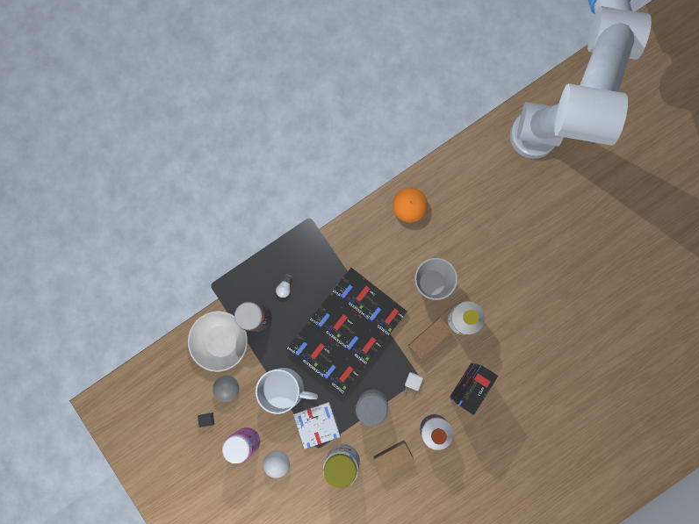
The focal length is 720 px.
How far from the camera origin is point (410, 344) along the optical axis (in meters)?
1.536

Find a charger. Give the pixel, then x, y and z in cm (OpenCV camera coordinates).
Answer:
(413, 382), at (13.7, 26.0, 156.2)

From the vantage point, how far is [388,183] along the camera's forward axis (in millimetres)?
1626

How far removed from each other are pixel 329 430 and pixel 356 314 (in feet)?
0.833

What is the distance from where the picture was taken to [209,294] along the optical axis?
7.407ft

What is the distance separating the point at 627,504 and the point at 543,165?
75.0cm

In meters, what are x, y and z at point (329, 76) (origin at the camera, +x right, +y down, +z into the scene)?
(-0.063, -0.592, 2.315)

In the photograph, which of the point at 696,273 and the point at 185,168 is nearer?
the point at 696,273

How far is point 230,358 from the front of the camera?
5.210 ft

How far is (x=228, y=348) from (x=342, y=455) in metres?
0.356

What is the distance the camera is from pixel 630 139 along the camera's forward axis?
161.3 cm

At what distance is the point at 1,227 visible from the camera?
7.576 ft

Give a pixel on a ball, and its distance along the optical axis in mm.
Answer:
(276, 463), 1516 mm

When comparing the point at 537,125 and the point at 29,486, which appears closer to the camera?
the point at 537,125

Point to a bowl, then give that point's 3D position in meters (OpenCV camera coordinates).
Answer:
(217, 341), at (-0.292, 0.177, 1.600)

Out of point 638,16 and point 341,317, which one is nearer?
point 638,16

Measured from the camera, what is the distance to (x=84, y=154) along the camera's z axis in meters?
2.323

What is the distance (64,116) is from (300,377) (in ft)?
4.349

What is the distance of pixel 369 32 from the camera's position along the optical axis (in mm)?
2326

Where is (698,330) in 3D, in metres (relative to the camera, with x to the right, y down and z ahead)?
(0.754, 0.148, 1.563)

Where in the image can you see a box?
(392, 457)
